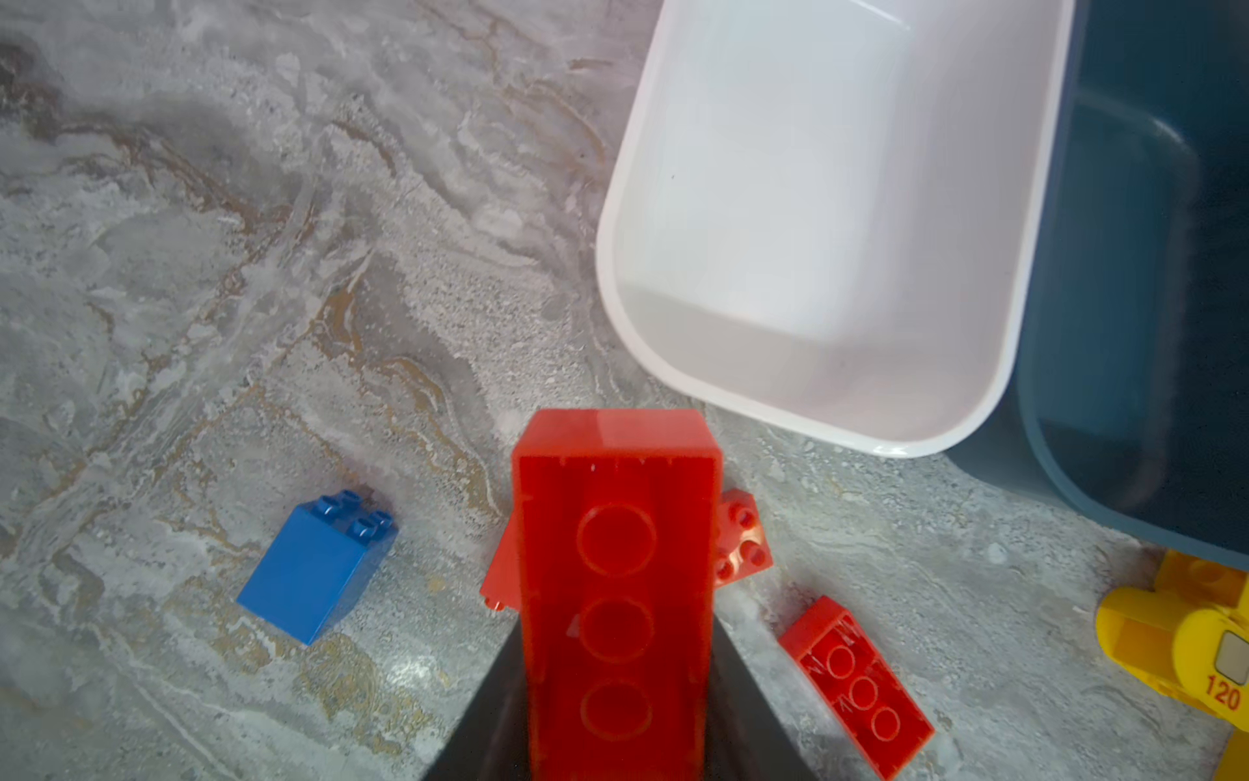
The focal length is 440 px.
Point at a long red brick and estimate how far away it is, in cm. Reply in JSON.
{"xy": [615, 541], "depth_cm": 7.2}
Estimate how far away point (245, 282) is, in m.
0.203
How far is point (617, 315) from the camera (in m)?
0.151
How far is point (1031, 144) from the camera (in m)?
0.175
